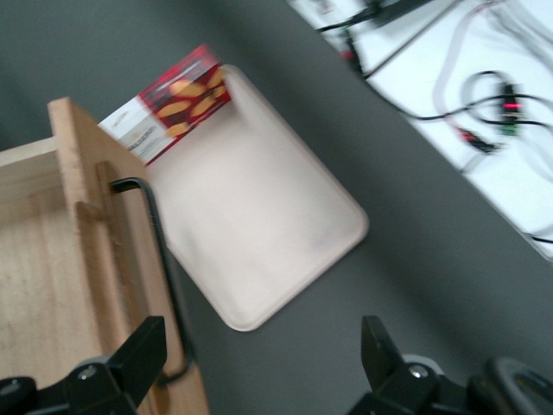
**Question:** What's the camera's distance to the handle located at (161, 250)?
**Answer:** ~10.7 in

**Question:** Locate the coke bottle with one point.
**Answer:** The camera can't see the coke bottle from here.

**Question:** I'd like the distance from the camera to the spot at (492, 28).
**Answer:** ~23.0 in

